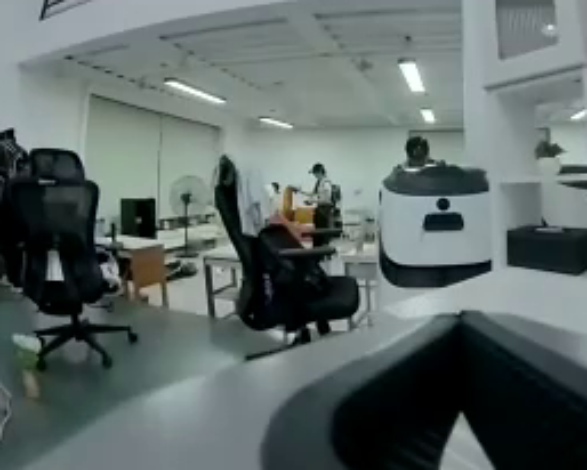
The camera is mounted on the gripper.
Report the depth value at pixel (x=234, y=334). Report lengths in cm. It's roughly 267.0 centimetres from the lens.
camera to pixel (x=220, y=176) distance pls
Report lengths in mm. I'd say 1845 millimetres.
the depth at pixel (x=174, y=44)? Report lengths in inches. 153.9 inches, roughly.
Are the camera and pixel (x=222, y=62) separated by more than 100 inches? yes
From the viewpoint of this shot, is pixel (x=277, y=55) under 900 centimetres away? yes
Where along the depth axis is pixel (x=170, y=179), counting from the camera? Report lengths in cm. Depth: 613.3 centimetres.
